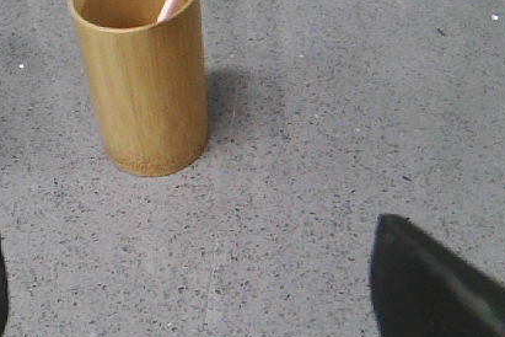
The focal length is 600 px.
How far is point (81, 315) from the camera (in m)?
0.353
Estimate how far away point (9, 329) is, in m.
0.350
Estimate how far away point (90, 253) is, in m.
0.382
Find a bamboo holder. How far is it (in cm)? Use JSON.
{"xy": [143, 63], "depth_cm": 34.7}
